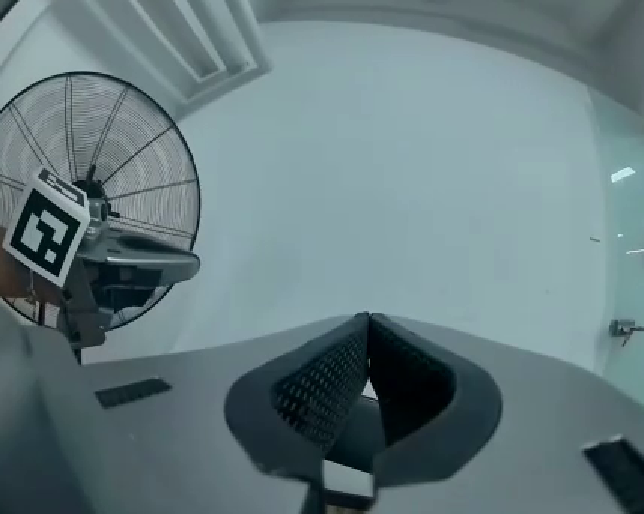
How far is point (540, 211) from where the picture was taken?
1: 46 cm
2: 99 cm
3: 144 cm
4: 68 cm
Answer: 4
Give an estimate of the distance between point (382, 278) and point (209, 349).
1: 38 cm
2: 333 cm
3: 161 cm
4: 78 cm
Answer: 4
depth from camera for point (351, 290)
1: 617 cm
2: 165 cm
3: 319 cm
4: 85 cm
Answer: 4
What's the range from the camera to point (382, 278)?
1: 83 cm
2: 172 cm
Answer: 1
